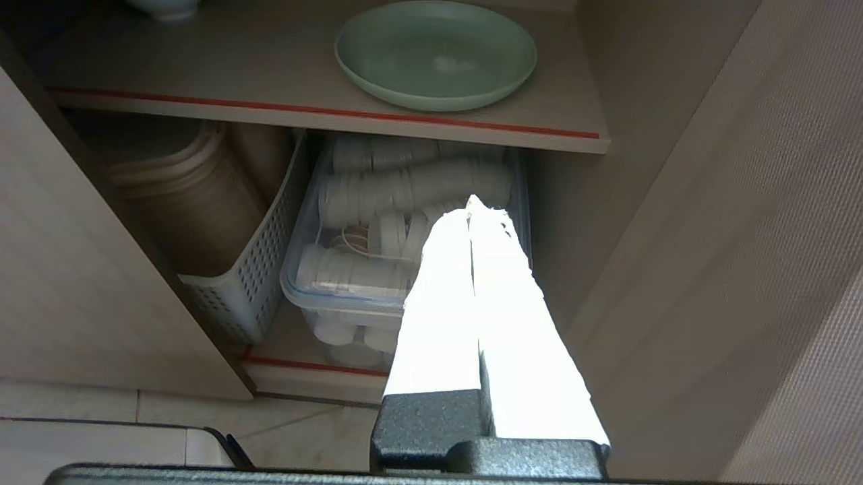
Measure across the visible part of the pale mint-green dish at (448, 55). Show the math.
Physical span ≈ 19.9 cm
Edge pixels: (336, 55), (536, 55)
Span in the image = 536 − 336 = 200 px
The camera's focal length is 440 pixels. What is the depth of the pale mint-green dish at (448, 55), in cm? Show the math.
Distance from the camera = focal length × physical span / span in the image = 440 × 19.9 / 200 = 43.8 cm
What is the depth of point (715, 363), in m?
0.231
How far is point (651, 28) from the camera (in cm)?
32.5
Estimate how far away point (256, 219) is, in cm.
61.3
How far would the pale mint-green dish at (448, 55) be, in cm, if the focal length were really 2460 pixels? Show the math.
Distance from the camera = focal length × physical span / span in the image = 2460 × 19.9 / 200 = 244.8 cm
